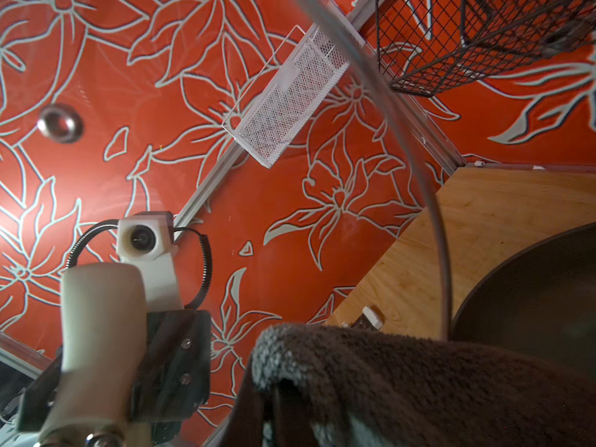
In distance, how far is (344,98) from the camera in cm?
59.9

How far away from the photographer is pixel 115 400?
114mm

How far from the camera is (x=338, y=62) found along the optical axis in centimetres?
42.4

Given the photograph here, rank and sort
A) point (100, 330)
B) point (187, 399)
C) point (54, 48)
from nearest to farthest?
point (100, 330) → point (187, 399) → point (54, 48)

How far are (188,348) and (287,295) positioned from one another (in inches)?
20.33

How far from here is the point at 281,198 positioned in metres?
0.617

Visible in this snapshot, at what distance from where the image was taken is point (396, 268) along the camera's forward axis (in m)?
0.587

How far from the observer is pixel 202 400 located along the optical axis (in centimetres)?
15.7

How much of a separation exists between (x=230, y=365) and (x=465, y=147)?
78.1cm

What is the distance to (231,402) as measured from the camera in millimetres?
715

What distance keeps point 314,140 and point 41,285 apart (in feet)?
2.402

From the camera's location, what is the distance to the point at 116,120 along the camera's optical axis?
0.497 meters

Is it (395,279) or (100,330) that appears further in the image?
(395,279)

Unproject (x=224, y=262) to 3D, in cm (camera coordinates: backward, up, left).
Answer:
(-62.0, -9.1, 19.1)

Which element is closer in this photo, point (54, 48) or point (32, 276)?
point (54, 48)

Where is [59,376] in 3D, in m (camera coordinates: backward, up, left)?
(-0.113, -0.071, 0.119)

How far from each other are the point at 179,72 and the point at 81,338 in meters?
0.551

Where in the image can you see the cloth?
(422, 386)
